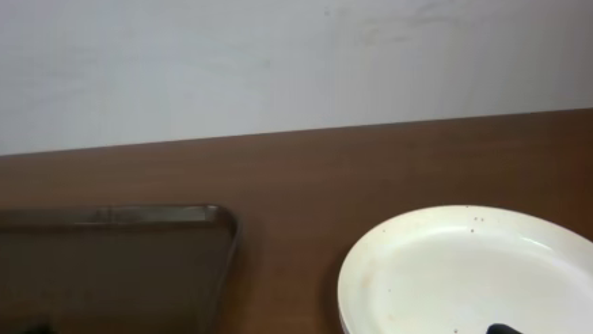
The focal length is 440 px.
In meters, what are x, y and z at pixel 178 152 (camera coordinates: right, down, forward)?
(-0.166, -0.020, 0.609)

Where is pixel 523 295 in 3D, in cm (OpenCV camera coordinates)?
(15.7, 8.9, 31.2)

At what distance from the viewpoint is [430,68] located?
0.588m

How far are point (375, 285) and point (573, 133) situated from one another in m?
0.370

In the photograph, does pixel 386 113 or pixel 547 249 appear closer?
pixel 547 249

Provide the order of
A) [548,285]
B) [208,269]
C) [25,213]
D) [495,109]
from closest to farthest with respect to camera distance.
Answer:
[548,285]
[208,269]
[25,213]
[495,109]

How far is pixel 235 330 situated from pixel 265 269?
0.069m

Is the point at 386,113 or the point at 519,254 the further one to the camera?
the point at 386,113

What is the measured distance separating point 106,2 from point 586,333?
600mm

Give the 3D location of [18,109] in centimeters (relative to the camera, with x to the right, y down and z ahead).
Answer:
(-41.6, -8.6, 63.1)

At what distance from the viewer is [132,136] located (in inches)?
25.48

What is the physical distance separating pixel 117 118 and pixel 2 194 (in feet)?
0.604

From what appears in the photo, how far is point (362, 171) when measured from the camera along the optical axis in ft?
1.678

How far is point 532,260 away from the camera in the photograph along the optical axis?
0.336 m

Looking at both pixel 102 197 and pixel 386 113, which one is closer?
pixel 102 197

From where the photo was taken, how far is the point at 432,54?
580 mm

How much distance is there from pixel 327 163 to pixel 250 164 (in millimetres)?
97

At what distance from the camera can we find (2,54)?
1.951 feet

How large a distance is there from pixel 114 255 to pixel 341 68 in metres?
0.366

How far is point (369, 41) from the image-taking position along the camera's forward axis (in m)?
0.573

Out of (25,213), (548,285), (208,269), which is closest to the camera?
(548,285)

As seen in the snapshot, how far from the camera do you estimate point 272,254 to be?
1.285 feet

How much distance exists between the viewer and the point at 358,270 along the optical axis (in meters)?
0.329
